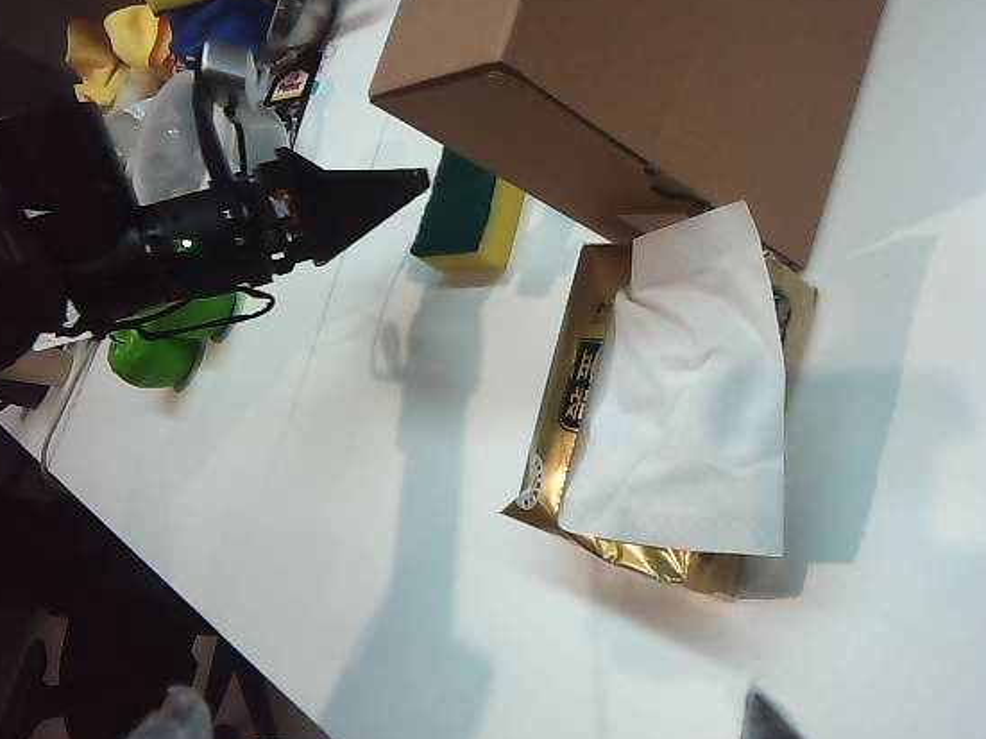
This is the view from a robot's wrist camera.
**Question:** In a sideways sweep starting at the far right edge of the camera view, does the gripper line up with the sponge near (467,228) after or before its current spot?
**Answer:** after

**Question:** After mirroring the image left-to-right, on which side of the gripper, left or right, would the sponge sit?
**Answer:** right

